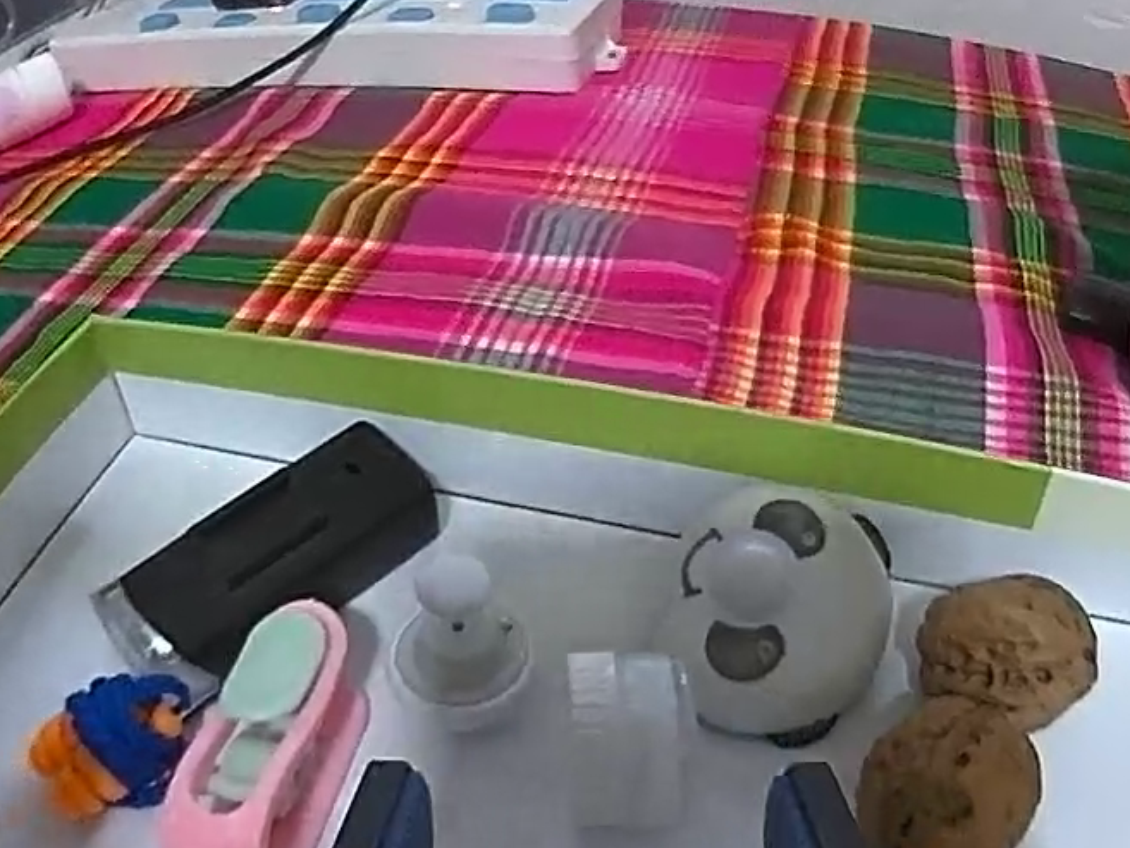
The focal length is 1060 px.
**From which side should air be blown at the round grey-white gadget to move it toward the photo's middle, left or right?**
Right

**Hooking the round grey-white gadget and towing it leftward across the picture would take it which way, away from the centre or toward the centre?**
Toward the centre

